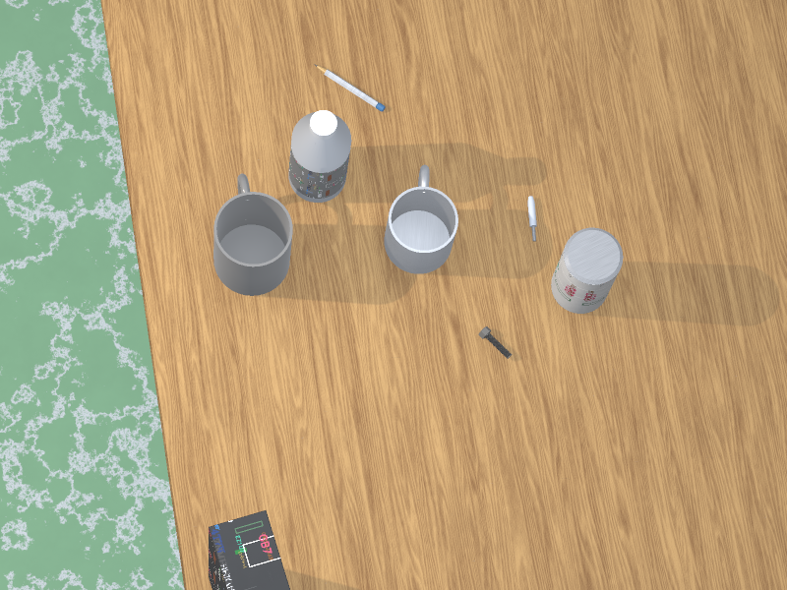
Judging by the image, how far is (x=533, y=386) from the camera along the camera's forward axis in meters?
3.012

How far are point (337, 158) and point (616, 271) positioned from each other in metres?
0.332

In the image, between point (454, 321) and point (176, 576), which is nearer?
point (454, 321)

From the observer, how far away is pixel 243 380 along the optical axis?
2992 mm

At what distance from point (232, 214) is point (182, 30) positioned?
26.0cm

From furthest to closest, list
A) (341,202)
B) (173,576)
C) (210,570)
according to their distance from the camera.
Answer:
(173,576), (341,202), (210,570)

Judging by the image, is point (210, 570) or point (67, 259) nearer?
point (210, 570)

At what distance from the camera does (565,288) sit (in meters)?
2.981

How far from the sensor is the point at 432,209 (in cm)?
304.7

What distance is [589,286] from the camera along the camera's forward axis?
2936 millimetres

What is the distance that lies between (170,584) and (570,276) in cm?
109.3

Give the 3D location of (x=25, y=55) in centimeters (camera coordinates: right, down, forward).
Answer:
(-55.6, -36.2, 401.8)

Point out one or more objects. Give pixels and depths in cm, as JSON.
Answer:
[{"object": "mug", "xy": [421, 227], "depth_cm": 305.4}, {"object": "can", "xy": [586, 270], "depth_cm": 292.7}]

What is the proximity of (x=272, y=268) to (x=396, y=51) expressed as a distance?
341 millimetres

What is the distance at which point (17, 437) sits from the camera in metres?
3.848

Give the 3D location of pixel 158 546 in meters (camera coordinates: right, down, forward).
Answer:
(-0.336, 0.360, 3.816)

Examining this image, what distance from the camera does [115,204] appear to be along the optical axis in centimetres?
396.0

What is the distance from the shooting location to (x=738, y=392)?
9.928 ft
